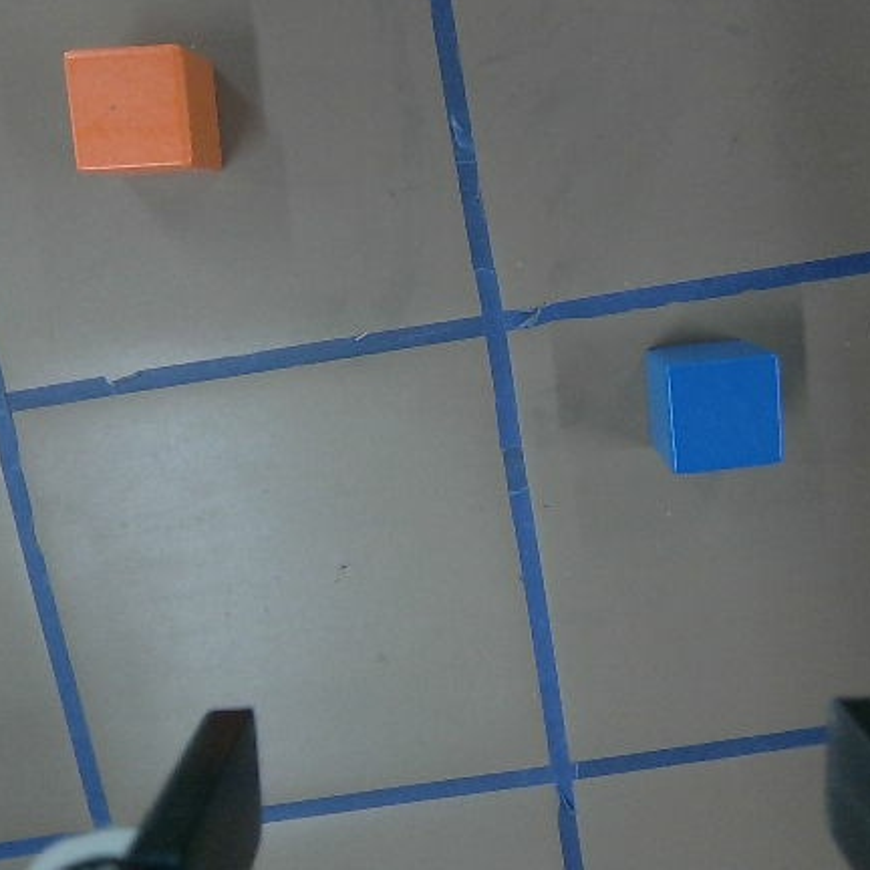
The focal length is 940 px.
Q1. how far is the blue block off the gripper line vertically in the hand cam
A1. up 28 mm

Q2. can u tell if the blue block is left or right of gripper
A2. right

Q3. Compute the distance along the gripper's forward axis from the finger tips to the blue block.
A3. about 248 mm

